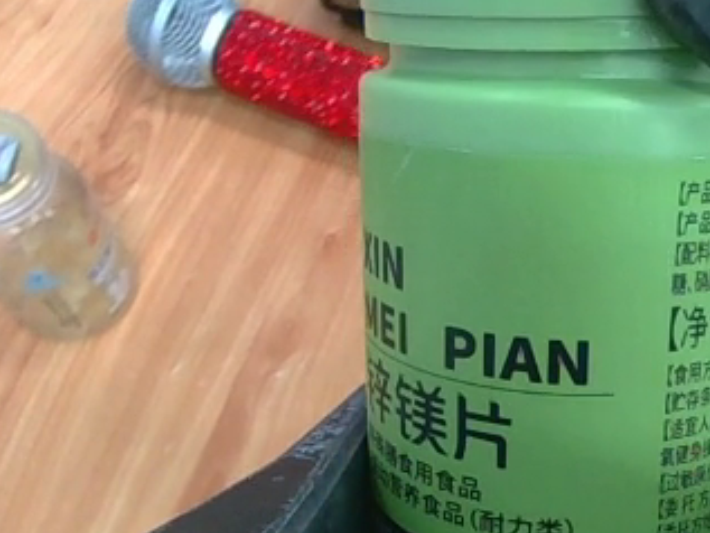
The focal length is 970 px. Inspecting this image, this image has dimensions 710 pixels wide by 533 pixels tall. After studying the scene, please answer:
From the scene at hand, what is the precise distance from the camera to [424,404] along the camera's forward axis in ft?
0.326

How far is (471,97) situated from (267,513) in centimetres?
4.4

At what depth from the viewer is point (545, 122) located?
8.5cm

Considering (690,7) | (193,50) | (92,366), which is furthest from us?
(193,50)

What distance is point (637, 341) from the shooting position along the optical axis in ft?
0.292

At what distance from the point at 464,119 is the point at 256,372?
0.330 m

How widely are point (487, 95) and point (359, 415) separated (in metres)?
0.052

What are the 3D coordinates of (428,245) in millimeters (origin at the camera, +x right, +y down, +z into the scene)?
(7, -2, 94)

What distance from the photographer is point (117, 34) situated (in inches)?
19.72

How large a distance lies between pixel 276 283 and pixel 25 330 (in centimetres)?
10.0

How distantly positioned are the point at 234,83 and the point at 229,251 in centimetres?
7.5

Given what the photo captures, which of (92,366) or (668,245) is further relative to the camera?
(92,366)

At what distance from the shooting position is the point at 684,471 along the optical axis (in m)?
0.093

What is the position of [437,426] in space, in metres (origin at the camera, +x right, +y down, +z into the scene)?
(0.009, 0.016, 0.099)

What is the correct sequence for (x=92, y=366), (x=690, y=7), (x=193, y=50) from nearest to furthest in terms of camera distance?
(x=690, y=7) → (x=92, y=366) → (x=193, y=50)

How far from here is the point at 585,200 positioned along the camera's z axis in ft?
0.281

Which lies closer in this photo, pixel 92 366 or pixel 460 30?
pixel 460 30

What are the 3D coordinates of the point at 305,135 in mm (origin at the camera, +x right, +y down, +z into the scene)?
(-20, -60, 464)

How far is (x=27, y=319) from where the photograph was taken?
40.6cm

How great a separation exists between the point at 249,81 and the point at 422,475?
0.362 metres

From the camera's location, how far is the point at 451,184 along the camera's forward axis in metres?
0.091

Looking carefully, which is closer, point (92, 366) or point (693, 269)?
point (693, 269)

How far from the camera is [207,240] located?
0.442 m
